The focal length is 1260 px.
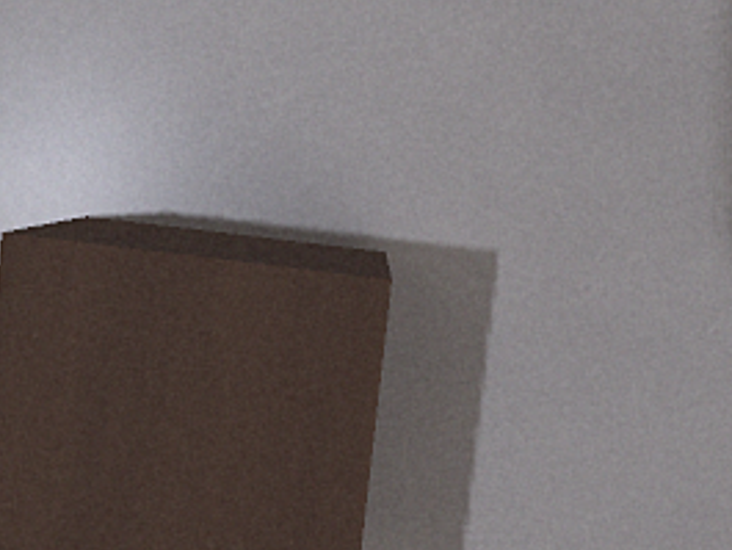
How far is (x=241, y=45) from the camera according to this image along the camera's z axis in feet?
0.572

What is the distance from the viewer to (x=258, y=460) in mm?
136

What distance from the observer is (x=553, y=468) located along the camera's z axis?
0.179m

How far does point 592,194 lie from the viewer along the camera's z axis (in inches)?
6.93

